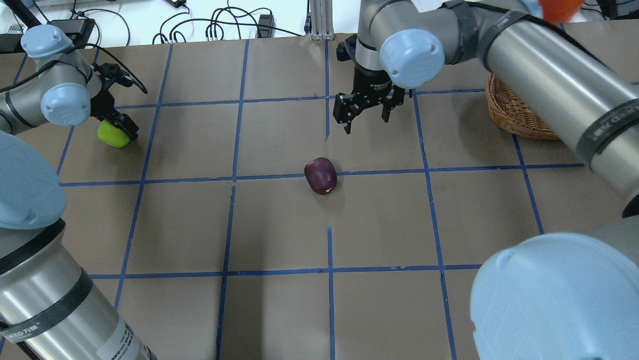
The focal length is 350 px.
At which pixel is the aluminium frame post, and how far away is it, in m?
(321, 11), 0.975 m
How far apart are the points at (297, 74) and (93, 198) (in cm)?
64.0
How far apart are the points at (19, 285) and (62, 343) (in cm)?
8.2
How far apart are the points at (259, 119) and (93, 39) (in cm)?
76.2
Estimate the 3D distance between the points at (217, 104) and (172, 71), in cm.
19.7
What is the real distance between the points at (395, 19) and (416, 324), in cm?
59.0
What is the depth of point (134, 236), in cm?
84.1
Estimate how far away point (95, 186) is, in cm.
90.6
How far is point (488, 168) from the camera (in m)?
0.866
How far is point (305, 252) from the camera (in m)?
0.805
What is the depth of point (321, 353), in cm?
71.7
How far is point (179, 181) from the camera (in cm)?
90.2
